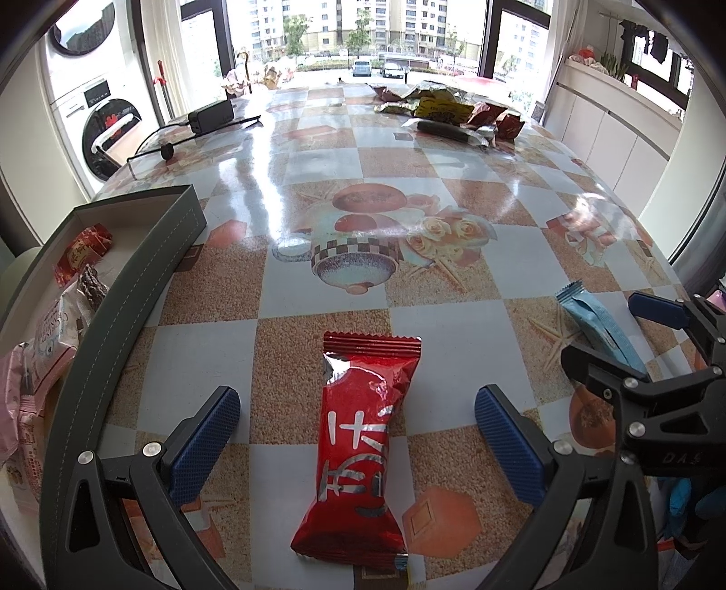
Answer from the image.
please estimate depth for the grey box
Answer:
11.9 cm
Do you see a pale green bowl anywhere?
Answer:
no
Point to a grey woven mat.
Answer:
I'd need a view that shows the grey woven mat, and this one doesn't.
